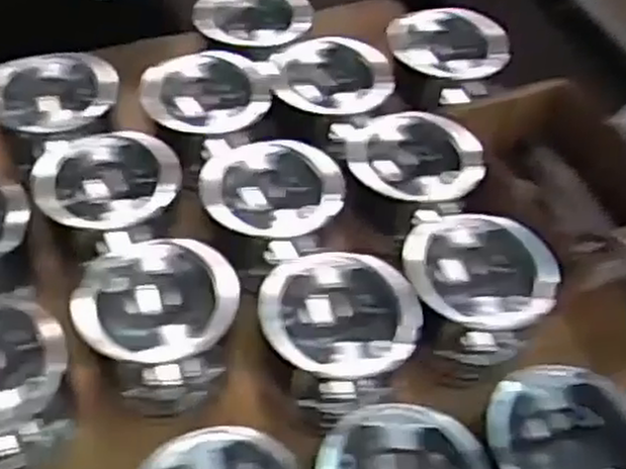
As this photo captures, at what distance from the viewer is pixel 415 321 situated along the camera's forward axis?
60.3cm

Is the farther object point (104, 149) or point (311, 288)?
point (104, 149)

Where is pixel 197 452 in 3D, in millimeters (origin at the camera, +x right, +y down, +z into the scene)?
(-75, 142, 520)

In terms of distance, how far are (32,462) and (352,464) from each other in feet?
0.764

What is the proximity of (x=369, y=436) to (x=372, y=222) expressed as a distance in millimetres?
216

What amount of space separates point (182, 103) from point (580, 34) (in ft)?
1.365

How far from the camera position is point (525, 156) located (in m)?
0.847

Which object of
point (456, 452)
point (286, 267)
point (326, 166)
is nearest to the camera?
point (456, 452)

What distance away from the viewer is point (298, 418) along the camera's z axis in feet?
2.062

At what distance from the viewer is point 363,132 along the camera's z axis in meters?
0.757

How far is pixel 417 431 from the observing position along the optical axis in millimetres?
571

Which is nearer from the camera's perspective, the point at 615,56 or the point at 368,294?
the point at 368,294

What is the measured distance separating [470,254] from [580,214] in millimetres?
127

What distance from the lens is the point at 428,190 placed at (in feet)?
2.280

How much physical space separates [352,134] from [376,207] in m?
0.087

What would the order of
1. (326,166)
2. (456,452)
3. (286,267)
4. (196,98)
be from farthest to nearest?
1. (196,98)
2. (326,166)
3. (286,267)
4. (456,452)

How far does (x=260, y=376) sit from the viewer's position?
655 millimetres

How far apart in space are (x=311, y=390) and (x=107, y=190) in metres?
0.269

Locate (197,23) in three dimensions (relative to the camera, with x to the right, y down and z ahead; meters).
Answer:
(-0.125, -0.229, 0.842)

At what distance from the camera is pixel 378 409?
0.553 meters

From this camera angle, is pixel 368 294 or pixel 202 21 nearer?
pixel 368 294

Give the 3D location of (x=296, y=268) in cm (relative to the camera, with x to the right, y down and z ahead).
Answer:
(-1.3, 2.6, 61.8)

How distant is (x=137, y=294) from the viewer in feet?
2.083
